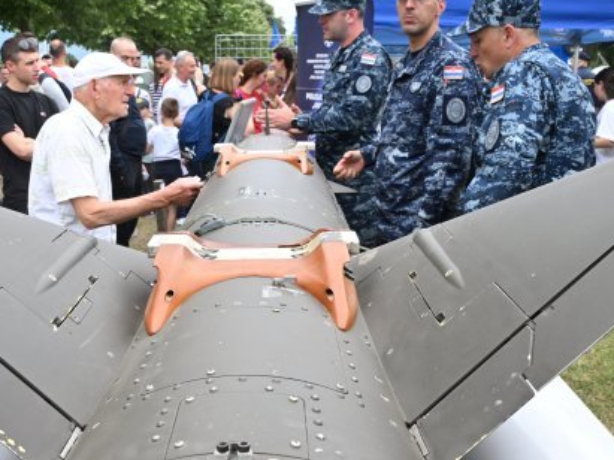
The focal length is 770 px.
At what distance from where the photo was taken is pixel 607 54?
37528 millimetres

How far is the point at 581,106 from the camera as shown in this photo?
10.9 ft

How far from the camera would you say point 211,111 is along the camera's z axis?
8004mm

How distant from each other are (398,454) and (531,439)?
73 centimetres

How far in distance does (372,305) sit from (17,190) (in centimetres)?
387

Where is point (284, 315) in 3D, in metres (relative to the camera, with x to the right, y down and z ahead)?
(-0.06, 0.22, 1.98)

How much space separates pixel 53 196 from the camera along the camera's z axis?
12.3 feet

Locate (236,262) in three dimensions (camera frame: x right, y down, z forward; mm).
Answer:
(-209, 96, 2268)

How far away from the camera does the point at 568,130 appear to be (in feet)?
11.0

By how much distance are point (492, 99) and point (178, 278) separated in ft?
5.64

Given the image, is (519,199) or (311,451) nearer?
(311,451)

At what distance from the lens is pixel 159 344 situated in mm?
1967

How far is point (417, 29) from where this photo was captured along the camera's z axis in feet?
13.7

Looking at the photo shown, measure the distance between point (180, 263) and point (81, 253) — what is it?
336mm

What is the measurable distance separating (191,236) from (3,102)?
11.8 feet

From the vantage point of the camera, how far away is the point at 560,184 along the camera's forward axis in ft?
7.45

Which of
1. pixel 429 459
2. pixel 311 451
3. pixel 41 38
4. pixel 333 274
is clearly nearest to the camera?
pixel 311 451

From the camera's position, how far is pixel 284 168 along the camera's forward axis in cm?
417

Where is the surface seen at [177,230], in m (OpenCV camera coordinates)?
(-0.48, 0.00, 2.81)

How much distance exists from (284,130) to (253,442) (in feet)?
15.0

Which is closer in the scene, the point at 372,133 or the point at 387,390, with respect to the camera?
the point at 387,390

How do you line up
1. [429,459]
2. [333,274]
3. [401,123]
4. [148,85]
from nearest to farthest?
[429,459]
[333,274]
[401,123]
[148,85]
